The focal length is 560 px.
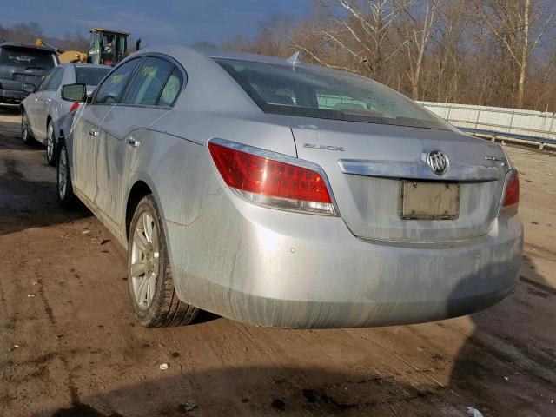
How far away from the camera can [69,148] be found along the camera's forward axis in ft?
17.5

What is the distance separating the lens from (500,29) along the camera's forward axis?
36094 mm

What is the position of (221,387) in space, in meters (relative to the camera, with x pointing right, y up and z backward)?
(-0.28, -0.88, -2.76)

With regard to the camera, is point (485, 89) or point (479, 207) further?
point (485, 89)

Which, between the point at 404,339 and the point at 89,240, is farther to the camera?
the point at 89,240

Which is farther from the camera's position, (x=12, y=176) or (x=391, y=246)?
(x=12, y=176)

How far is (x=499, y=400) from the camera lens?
2.91 m

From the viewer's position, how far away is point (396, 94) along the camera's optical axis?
12.7 ft

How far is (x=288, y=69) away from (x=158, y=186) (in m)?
1.19

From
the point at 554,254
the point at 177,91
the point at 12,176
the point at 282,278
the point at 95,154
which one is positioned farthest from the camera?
the point at 12,176

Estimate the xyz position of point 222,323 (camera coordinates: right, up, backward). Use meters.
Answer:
(-0.34, -0.71, -3.46)

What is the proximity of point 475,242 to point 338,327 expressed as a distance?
82 centimetres

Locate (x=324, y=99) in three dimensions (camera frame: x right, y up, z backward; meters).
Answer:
(0.27, 0.62, -3.21)

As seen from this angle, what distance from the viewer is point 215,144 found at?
2.62 meters

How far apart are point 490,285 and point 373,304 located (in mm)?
716

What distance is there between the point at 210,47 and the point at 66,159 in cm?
229

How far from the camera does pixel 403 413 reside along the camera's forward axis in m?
2.69

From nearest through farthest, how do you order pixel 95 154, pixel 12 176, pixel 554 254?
pixel 95 154, pixel 554 254, pixel 12 176

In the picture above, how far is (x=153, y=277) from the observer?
10.3 ft

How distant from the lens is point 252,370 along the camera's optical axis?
294cm

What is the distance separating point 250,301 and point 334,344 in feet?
3.50

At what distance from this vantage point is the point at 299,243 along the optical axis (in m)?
2.38

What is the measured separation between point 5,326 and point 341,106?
2.26m
